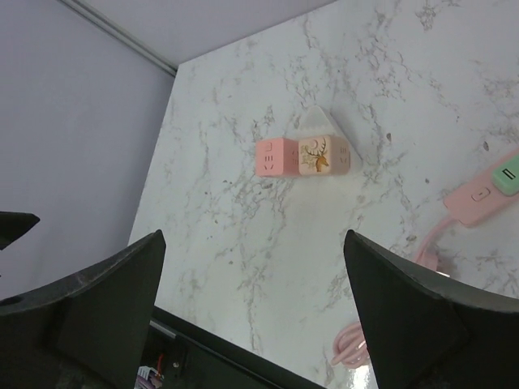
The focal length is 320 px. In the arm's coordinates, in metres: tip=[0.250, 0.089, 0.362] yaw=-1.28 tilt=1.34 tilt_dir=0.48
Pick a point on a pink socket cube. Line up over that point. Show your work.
Pink socket cube: at (276, 154)
Spot straight below the gripper: (430, 295)
Error right in the image: about -0.159 m
Error up in the image: about 0.220 m
Image right, in the arm's axes = (cos(yaw), sin(yaw)) = (cos(-1.28), sin(-1.28)) = (0.287, -0.958)
Image up, in the arm's axes = (-sin(yaw), cos(yaw)) = (0.958, 0.287)
Move = error right * image right + error up * image up = -0.159 * (0.287, -0.958) + 0.220 * (0.958, 0.287) = (0.165, 0.215) m
Target = tip + move = (0.250, 0.089) + (0.165, 0.215) = (0.415, 0.304) m
Distance to move = sqrt(0.165^2 + 0.215^2) = 0.271 m
Lined up to begin with (within 0.02 m)? 0.271 >= 0.02, so no
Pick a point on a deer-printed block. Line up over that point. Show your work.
Deer-printed block: at (325, 154)
Spot straight below the gripper: (430, 295)
Error right in the image: about -0.077 m
Error up in the image: about 0.190 m
Image right, in the arm's axes = (cos(yaw), sin(yaw)) = (cos(-1.28), sin(-1.28)) = (0.287, -0.958)
Image up, in the arm's axes = (-sin(yaw), cos(yaw)) = (0.958, 0.287)
Move = error right * image right + error up * image up = -0.077 * (0.287, -0.958) + 0.190 * (0.958, 0.287) = (0.160, 0.128) m
Target = tip + move = (0.250, 0.089) + (0.160, 0.128) = (0.410, 0.217) m
Distance to move = sqrt(0.160^2 + 0.128^2) = 0.205 m
Lined up to begin with (within 0.02 m)? 0.205 >= 0.02, so no
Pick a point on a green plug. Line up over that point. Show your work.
Green plug: at (505, 176)
Spot straight below the gripper: (430, 295)
Error right in the image: about 0.111 m
Error up in the image: about 0.118 m
Image right, in the arm's axes = (cos(yaw), sin(yaw)) = (cos(-1.28), sin(-1.28)) = (0.287, -0.958)
Image up, in the arm's axes = (-sin(yaw), cos(yaw)) = (0.958, 0.287)
Move = error right * image right + error up * image up = 0.111 * (0.287, -0.958) + 0.118 * (0.958, 0.287) = (0.145, -0.072) m
Target = tip + move = (0.250, 0.089) + (0.145, -0.072) = (0.395, 0.017) m
Distance to move = sqrt(0.145^2 + (-0.072)^2) = 0.162 m
Lined up to begin with (within 0.02 m)? 0.162 >= 0.02, so no
